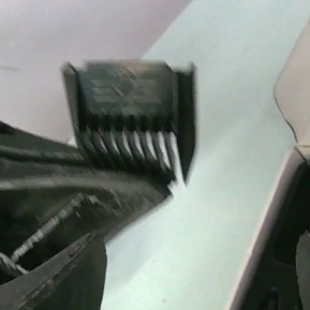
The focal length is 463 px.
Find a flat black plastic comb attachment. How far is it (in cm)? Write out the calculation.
Pixel: (132, 118)
Edge pixels: (72, 121), (194, 121)
Apparent size = 194 - 72 = 122 px
Actual size: about 4.8 cm
Depth = focal length * actual size / apparent size = 463 * 4.8 / 122 = 18.2 cm
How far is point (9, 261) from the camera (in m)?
0.206
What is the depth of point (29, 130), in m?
0.753
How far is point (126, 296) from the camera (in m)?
0.529
